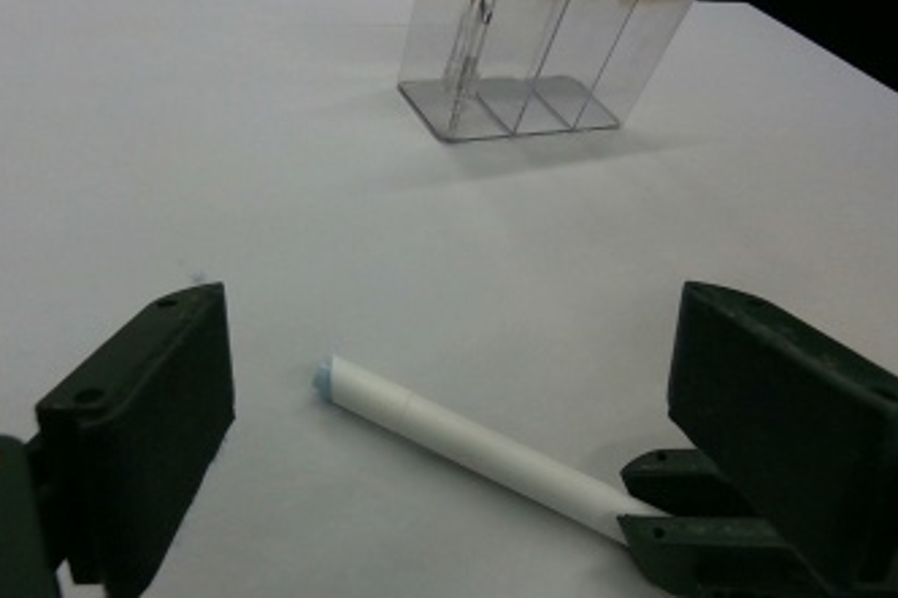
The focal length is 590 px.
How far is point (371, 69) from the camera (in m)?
0.33
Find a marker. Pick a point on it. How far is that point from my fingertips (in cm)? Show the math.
Where the fingertips would meet: pixel (455, 312), depth ~ 11.4 cm
Marker: pixel (591, 501), depth ~ 16.2 cm
Ahead = object depth - fingertip depth = 16.2 - 11.4 = 4.8 cm
Right of the fingertips ~ 4.2 cm
Down from the fingertips ~ 5.6 cm
Total distance = sqrt(ahead**2 + right**2 + down**2) = sqrt(4.8**2 + 4.2**2 + 5.6**2) = 8.5 cm
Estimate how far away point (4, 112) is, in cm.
23.6
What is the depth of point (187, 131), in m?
0.25
